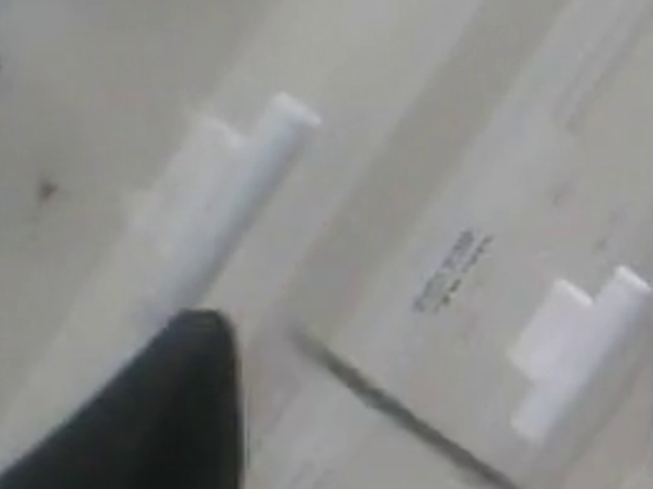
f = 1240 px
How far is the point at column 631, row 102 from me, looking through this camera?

22.7 centimeters

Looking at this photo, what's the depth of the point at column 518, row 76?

24.1 centimeters

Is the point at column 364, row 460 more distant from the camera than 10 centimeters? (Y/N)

Y

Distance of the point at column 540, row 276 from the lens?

23.1 centimeters

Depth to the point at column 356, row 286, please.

25.6 centimeters

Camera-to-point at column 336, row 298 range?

25.9 centimeters

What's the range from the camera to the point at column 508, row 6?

24.1 centimeters

